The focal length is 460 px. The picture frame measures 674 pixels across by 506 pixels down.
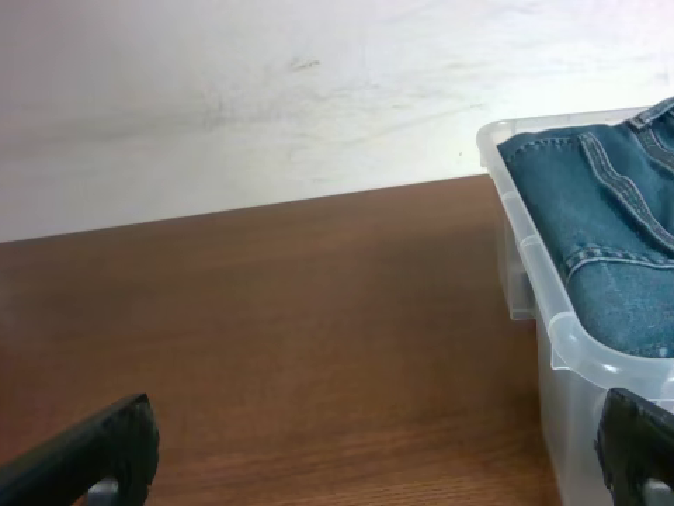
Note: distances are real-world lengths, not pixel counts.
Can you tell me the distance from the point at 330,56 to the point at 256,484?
465mm

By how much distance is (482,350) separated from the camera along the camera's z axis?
334 millimetres

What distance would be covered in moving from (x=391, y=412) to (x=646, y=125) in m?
0.278

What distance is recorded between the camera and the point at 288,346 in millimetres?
382

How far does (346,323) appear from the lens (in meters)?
0.393

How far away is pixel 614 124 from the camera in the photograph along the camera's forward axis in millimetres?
329

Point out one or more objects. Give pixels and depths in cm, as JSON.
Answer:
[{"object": "container", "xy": [591, 368], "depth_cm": 14.7}, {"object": "white wall", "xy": [212, 97], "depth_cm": 57.9}]

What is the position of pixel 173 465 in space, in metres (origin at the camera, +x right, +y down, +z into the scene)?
(-0.104, 0.137, 0.303)

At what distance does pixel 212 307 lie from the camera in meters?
0.452

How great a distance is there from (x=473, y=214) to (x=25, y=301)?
505 millimetres

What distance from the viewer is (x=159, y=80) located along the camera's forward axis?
57.1cm

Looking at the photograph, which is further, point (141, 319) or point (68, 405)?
point (141, 319)

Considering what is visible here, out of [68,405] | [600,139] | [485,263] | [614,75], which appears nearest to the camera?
[600,139]

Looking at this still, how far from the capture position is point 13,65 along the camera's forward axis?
0.568 m

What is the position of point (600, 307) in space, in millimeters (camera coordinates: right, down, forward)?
(119, 24, 194)

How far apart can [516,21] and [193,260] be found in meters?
0.473

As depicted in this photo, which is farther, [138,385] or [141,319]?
[141,319]

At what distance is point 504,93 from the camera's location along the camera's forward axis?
1.852 feet
